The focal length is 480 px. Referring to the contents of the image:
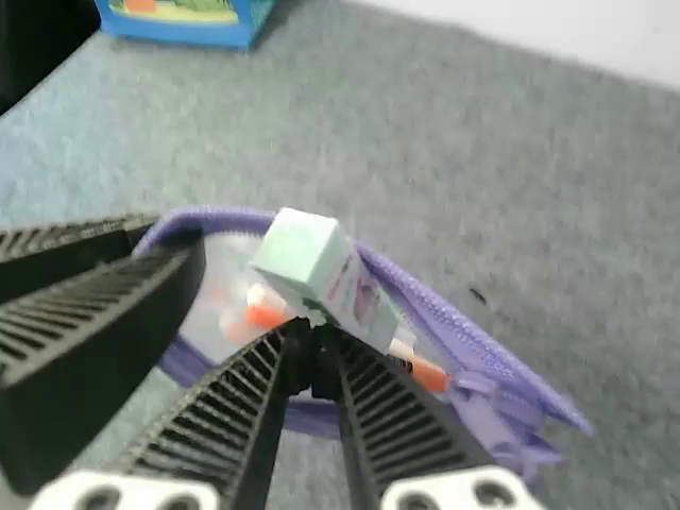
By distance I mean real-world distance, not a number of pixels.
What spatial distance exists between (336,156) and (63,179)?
0.253m

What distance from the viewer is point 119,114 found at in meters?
0.467

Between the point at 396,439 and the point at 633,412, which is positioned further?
the point at 633,412

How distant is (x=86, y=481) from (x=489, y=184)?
1.098ft

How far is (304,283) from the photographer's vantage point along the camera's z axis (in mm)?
119

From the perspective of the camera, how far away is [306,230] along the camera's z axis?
12.4cm

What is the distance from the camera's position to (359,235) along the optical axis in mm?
360

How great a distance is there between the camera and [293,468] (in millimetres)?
292

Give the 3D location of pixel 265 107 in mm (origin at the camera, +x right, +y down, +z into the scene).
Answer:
(-78, -135, 439)

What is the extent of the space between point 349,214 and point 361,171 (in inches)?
1.61

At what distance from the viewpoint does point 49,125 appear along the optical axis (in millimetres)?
476

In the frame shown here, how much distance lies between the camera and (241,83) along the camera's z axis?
459 mm

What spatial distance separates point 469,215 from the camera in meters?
0.353

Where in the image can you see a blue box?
[180, 20]

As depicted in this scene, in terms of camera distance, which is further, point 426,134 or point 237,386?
point 426,134

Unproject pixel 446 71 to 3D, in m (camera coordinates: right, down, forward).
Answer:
(0.084, -0.162, 0.422)

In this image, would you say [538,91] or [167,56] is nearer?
[538,91]

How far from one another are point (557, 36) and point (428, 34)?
4.44 inches
